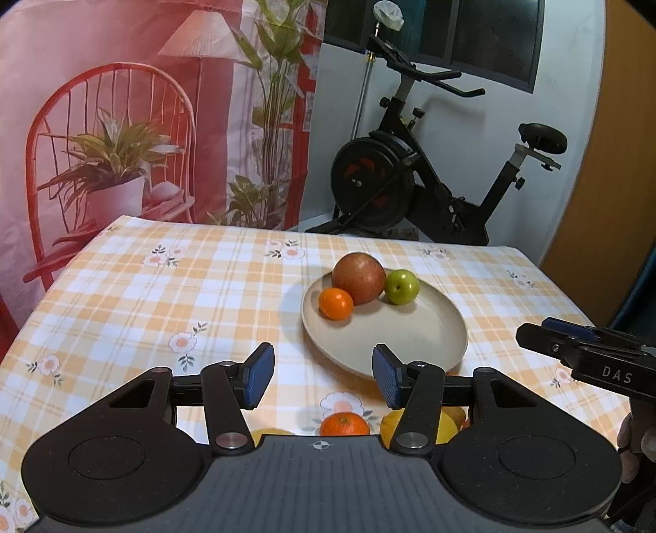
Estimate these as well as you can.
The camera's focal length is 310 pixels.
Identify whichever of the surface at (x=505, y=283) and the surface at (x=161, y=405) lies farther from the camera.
The surface at (x=505, y=283).
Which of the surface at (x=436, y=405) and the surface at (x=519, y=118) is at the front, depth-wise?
The surface at (x=436, y=405).
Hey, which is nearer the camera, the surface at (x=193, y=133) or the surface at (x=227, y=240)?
The surface at (x=227, y=240).
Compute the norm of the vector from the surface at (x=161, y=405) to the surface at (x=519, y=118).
156.3 cm.
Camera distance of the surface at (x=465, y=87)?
115.9 cm.
